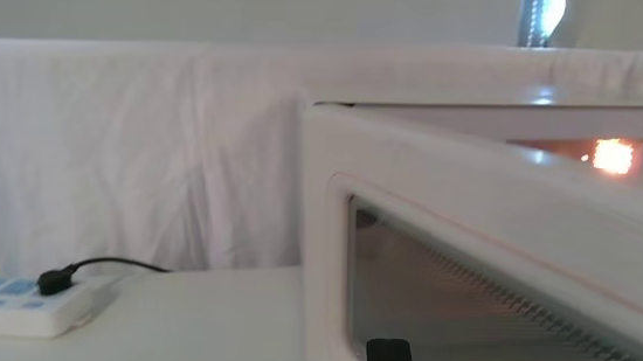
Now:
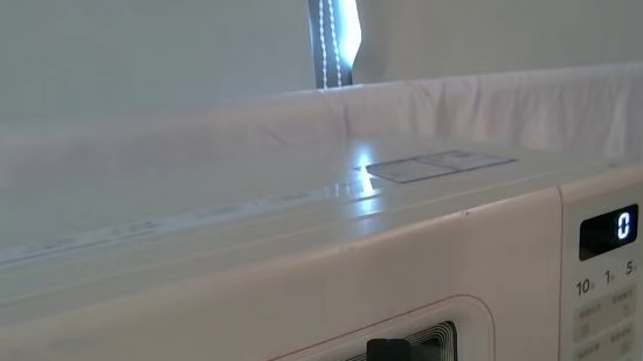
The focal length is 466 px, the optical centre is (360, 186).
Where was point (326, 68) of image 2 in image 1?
[533, 33]
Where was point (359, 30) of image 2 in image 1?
[563, 5]
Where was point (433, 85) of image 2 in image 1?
[625, 57]
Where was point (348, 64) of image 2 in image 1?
[548, 33]
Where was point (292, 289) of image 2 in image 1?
[560, 124]
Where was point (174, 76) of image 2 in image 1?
[415, 27]
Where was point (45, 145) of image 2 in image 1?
[360, 60]
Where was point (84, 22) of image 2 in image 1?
out of view
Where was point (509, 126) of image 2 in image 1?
out of view
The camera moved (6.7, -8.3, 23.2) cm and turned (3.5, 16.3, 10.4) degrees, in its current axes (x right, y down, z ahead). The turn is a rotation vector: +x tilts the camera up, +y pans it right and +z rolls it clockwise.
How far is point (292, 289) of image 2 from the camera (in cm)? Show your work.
Same point in image 1: (560, 124)
Lens distortion: small
Corrected for the turn = (560, 124) rotated by (-3.5, -16.3, -10.4) degrees = (406, 135)
Disparity in y = 135 - 289 = -154 px
Pixels from centre = 135 - 186 = -51 px
Depth = (focal length * move down - pixels from centre * move ahead) / disparity = (466 * (-8.3) - (-51) * 23.2) / (-154) = (-3867.8 - (-1183.2)) / (-154) = -2684.6 / (-154) = 17.4 cm
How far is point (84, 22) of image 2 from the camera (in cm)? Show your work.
Same point in image 1: out of view, so can't triangulate
Depth by eye ≈ 61.0 cm
